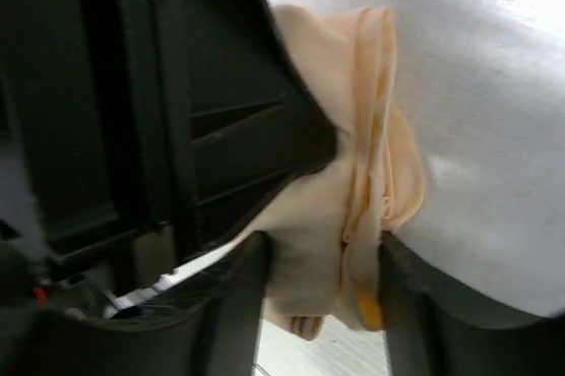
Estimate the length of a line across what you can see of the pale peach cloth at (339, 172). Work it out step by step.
Physical span ≈ 12.5 cm
Opposite edges: (317, 333), (362, 8)
Span in the image = √((362 - 317)² + (333 - 8)²) = 328 px
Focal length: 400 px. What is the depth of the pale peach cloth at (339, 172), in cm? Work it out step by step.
Distance from the camera = focal length × physical span / span in the image = 400 × 12.5 / 328 = 15.2 cm
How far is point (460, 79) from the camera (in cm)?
13.5
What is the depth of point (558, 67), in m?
0.119
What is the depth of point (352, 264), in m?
0.142
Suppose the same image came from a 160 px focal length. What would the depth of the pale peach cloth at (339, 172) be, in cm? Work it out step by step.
Distance from the camera = focal length × physical span / span in the image = 160 × 12.5 / 328 = 6.1 cm
